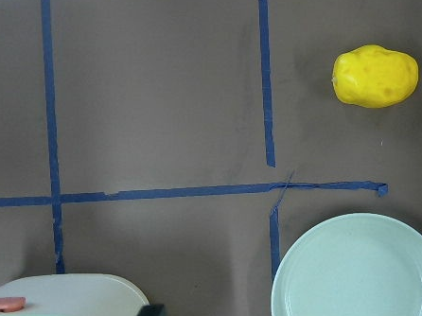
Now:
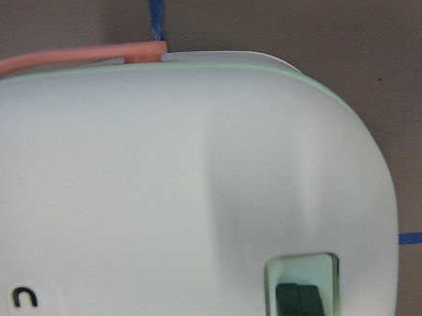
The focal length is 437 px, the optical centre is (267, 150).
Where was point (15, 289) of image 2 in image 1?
out of view
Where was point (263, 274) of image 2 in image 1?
out of view
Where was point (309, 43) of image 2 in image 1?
[151, 264]
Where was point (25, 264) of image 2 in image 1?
out of view
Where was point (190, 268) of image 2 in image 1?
out of view
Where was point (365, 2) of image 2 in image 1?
[185, 240]
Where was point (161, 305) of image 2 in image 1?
out of view
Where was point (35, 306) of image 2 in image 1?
out of view
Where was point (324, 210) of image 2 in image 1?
out of view
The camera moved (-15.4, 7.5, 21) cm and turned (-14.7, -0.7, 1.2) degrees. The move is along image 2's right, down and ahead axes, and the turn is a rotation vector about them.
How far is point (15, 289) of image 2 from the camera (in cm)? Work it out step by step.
Match in image 1: out of view, so can't triangulate
Estimated depth ≈ 16.0 cm
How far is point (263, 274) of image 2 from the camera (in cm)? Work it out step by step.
Match in image 1: out of view, so can't triangulate
Estimated depth ≈ 15.9 cm
